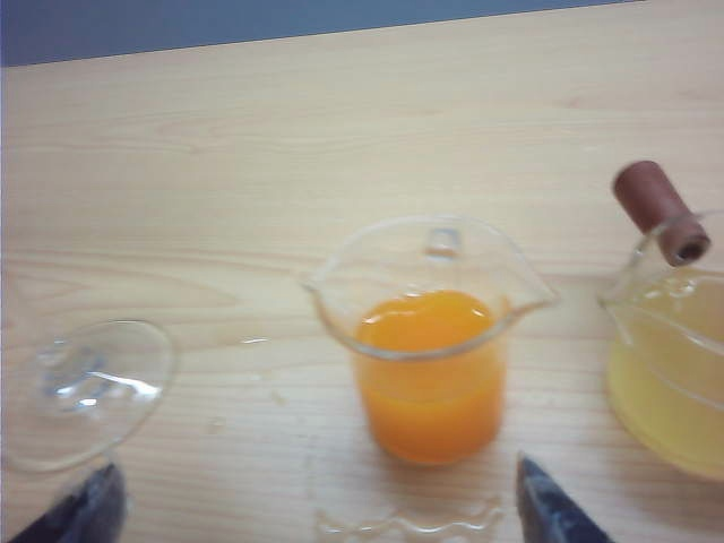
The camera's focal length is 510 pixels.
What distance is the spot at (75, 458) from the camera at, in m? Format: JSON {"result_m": 0.190}
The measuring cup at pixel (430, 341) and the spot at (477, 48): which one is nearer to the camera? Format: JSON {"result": "measuring cup at pixel (430, 341)"}
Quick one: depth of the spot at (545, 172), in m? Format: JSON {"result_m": 0.283}
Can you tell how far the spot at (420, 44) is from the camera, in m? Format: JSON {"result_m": 0.461}
